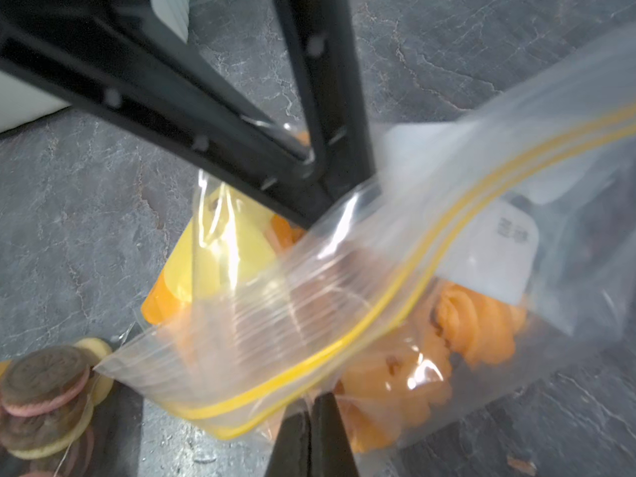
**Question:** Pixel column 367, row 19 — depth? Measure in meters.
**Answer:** 0.257 m.

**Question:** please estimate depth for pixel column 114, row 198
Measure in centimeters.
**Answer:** Roughly 22.8 cm from the viewpoint.

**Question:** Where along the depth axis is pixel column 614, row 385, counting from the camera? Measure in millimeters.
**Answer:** Approximately 128 mm.

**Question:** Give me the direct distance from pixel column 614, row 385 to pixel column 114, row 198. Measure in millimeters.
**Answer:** About 280 mm apart.

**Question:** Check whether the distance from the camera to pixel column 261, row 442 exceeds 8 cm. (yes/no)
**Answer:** Yes

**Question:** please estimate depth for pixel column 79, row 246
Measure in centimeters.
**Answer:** Estimated at 21.4 cm.

